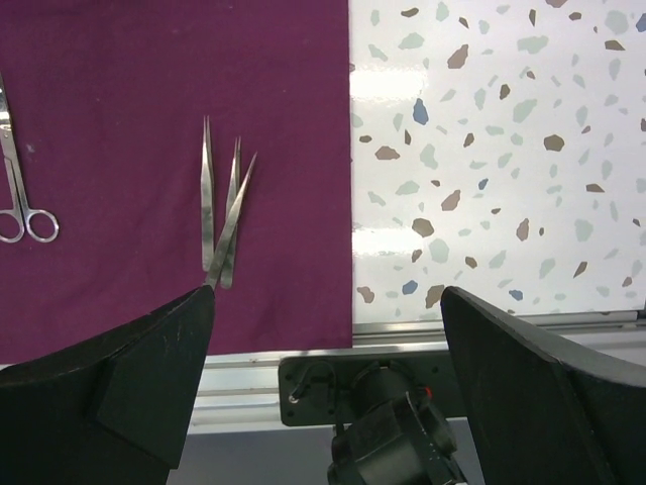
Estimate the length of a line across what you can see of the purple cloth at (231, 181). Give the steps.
True size ≈ 27.1 cm
Endpoints: (26, 181), (349, 181)
Size in pixels = 349 - 26 = 323 px
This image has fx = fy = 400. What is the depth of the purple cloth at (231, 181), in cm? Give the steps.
Depth = focal length · true size / size in pixels = 400 · 27.1 / 323 = 33.6 cm
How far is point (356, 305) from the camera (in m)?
0.37
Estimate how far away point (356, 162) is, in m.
0.34
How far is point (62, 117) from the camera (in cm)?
31.8
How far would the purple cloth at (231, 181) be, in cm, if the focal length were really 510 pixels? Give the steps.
Depth = focal length · true size / size in pixels = 510 · 27.1 / 323 = 42.8 cm
